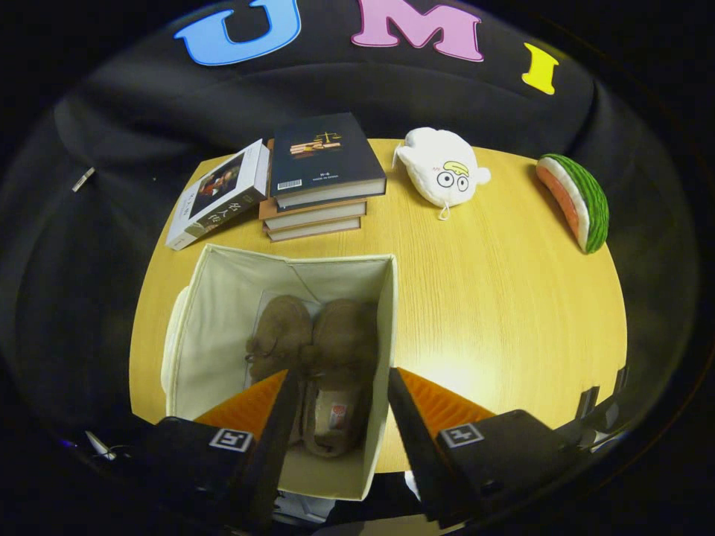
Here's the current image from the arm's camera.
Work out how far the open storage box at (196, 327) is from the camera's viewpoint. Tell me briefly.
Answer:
In camera coordinates, the open storage box at (196, 327) has a depth of 0.206 meters.
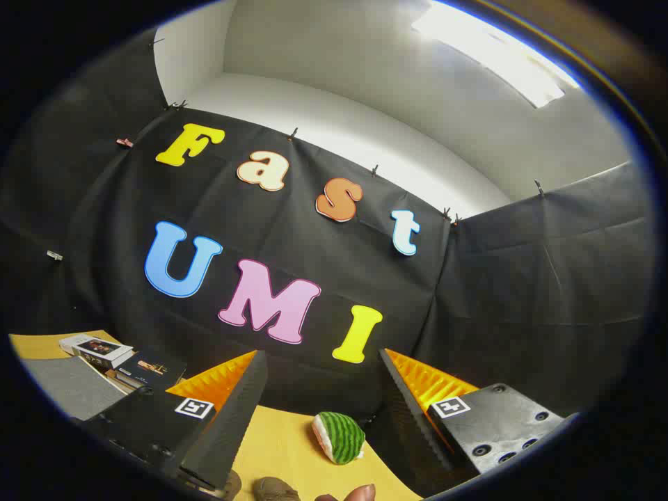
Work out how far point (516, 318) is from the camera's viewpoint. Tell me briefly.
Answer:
In camera coordinates, point (516, 318) has a depth of 0.674 meters.
